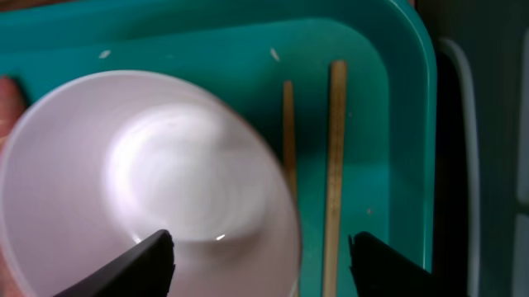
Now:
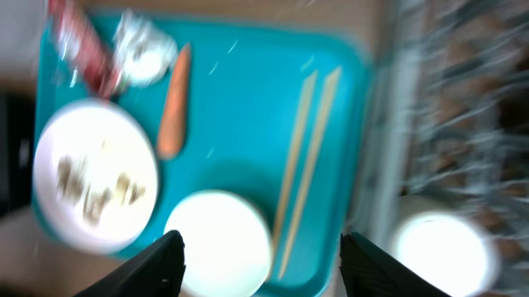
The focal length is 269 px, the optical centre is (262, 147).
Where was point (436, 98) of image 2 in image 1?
out of view
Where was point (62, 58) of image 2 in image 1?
out of view
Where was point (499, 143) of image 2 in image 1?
out of view
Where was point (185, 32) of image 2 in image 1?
out of view
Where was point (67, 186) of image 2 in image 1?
out of view
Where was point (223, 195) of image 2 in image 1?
out of view
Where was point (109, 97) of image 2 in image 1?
out of view
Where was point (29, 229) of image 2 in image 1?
out of view
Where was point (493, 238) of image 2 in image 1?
out of view
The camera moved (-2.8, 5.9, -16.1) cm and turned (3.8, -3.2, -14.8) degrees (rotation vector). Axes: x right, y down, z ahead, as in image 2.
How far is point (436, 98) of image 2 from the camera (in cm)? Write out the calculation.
Same point in image 1: out of view, so can't triangulate
Estimated depth ≈ 25.6 cm
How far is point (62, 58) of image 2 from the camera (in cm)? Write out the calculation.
Same point in image 1: out of view, so can't triangulate
Estimated depth ≈ 35.6 cm
